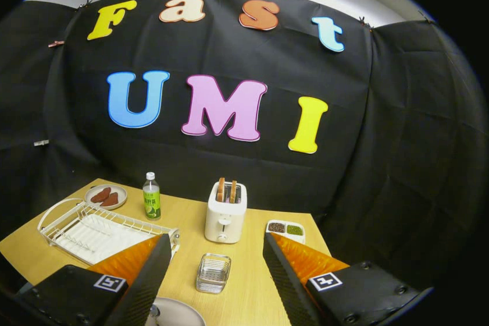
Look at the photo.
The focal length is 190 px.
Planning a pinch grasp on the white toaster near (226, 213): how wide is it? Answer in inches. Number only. 4.3
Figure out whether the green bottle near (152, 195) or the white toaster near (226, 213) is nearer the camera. white toaster
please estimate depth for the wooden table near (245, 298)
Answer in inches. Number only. 13.6
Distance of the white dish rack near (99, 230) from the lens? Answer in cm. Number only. 50.9
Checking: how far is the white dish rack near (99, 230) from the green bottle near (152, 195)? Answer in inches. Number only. 9.6
